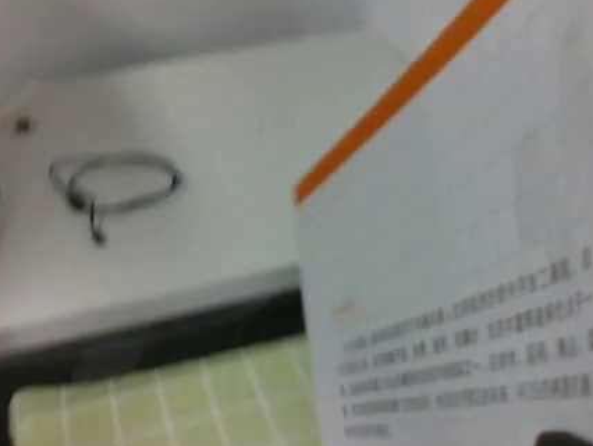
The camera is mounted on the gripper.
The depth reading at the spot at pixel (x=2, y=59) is 81.9 cm.
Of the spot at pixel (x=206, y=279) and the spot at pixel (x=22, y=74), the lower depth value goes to the spot at pixel (x=206, y=279).
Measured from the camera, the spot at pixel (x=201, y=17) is 86.7 cm away.
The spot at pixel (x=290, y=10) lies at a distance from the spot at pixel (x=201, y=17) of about 9.8 cm.
